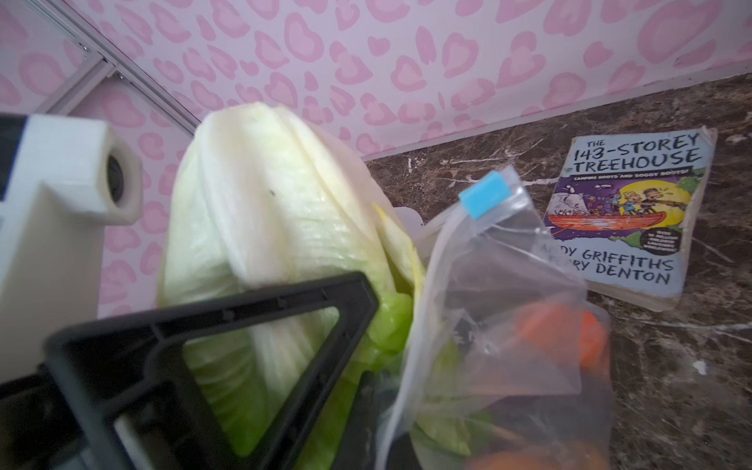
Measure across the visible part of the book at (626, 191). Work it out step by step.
Real size: about 20.0 cm
Edges: (604, 294), (640, 133)
Size in the image = sqrt((640 - 604)^2 + (294 - 133)^2) = 165 px
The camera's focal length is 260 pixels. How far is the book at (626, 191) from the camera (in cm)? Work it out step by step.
Distance = focal length * real size / size in the image = 260 * 20.0 / 165 = 31.5 cm
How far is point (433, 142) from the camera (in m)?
0.535
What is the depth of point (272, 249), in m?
0.089
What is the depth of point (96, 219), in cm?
9.7
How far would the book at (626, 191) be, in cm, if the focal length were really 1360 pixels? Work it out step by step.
Distance = focal length * real size / size in the image = 1360 * 20.0 / 165 = 164.8 cm
